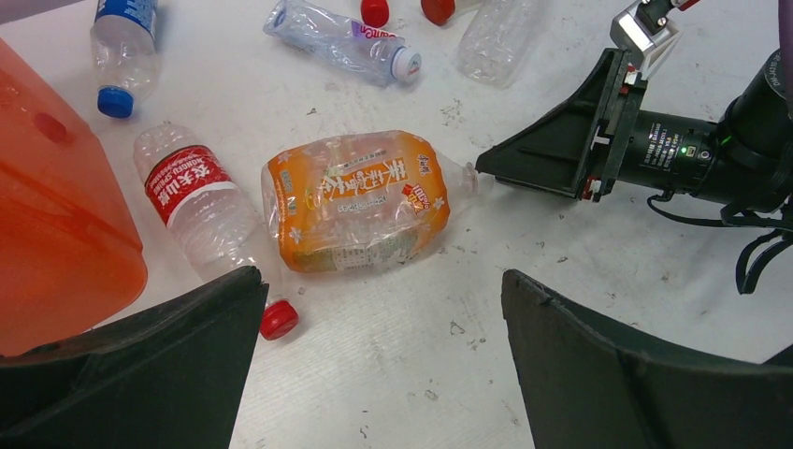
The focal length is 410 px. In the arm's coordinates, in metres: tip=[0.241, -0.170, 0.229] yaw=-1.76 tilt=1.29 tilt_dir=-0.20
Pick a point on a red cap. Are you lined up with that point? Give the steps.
Red cap: pixel (281, 318)
Spot straight below the gripper: (382, 348)
Error right in the image ≈ -0.080 m
Error up in the image ≈ 0.017 m
Image right, in the arm's axes = (cos(yaw), sin(yaw)) = (cos(-1.76), sin(-1.76)) = (-0.188, -0.982)
Image up, in the arm's axes = (-sin(yaw), cos(yaw)) = (0.982, -0.188)
Move = error right × image right + error up × image up = -0.080 × (-0.188, -0.982) + 0.017 × (0.982, -0.188) = (0.032, 0.075) m
Goal = tip + move = (0.241, -0.170) + (0.032, 0.075) = (0.273, -0.095) m
Length of the move = √(0.032² + 0.075²) = 0.082 m
Lined up (within 0.02 m)? 0.082 ≥ 0.02, so no
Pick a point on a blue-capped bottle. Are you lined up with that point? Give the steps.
Blue-capped bottle: pixel (122, 30)
Spot straight below the gripper: (382, 348)
Error right in the image ≈ -0.278 m
Error up in the image ≈ 0.312 m
Image right, in the arm's axes = (cos(yaw), sin(yaw)) = (cos(-1.76), sin(-1.76)) = (-0.188, -0.982)
Image up, in the arm's axes = (-sin(yaw), cos(yaw)) = (0.982, -0.188)
Move = error right × image right + error up × image up = -0.278 × (-0.188, -0.982) + 0.312 × (0.982, -0.188) = (0.359, 0.214) m
Goal = tip + move = (0.241, -0.170) + (0.359, 0.214) = (0.600, 0.044) m
Length of the move = √(0.359² + 0.214²) = 0.418 m
Lined up (within 0.02 m)? 0.418 ≥ 0.02, so no
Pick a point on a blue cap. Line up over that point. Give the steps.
Blue cap: pixel (114, 103)
Spot straight below the gripper: (382, 348)
Error right in the image ≈ -0.275 m
Error up in the image ≈ 0.231 m
Image right, in the arm's axes = (cos(yaw), sin(yaw)) = (cos(-1.76), sin(-1.76)) = (-0.188, -0.982)
Image up, in the arm's axes = (-sin(yaw), cos(yaw)) = (0.982, -0.188)
Move = error right × image right + error up × image up = -0.275 × (-0.188, -0.982) + 0.231 × (0.982, -0.188) = (0.279, 0.227) m
Goal = tip + move = (0.241, -0.170) + (0.279, 0.227) = (0.520, 0.057) m
Length of the move = √(0.279² + 0.227²) = 0.360 m
Already lined up (within 0.02 m)? 0.360 ≥ 0.02, so no
